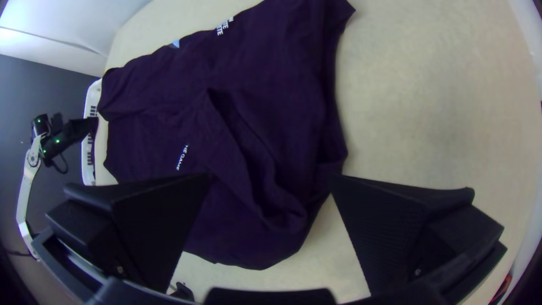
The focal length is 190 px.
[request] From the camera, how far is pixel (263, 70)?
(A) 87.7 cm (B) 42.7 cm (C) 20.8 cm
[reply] (C) 20.8 cm
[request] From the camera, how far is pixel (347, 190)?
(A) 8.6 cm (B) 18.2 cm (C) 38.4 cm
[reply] (A) 8.6 cm
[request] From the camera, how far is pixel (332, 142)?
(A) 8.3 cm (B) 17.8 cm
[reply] (B) 17.8 cm
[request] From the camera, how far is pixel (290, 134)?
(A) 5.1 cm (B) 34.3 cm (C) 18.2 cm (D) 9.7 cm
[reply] (C) 18.2 cm
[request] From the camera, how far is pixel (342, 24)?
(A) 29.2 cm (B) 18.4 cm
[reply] (B) 18.4 cm
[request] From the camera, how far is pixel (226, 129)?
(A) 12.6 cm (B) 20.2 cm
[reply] (B) 20.2 cm
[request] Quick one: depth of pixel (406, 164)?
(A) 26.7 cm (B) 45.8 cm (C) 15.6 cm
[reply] (C) 15.6 cm
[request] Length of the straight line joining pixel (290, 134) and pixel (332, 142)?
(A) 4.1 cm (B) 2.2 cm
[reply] (A) 4.1 cm
